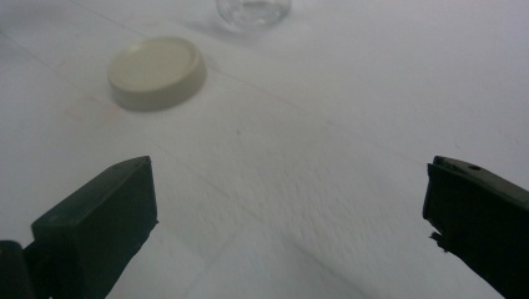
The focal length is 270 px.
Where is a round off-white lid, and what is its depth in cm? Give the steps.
Position in the image: (156, 71)
Edge pixels: (112, 87), (202, 59)
Span in the image = √((202 - 112)² + (87 - 59)²) = 94 px
Real span ≈ 7.7 cm
Depth = focal length × real span / span in the image = 270 × 7.7 / 94 = 22.1 cm
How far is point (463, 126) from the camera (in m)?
0.196
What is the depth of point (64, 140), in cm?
21.2
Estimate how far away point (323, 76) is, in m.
0.239
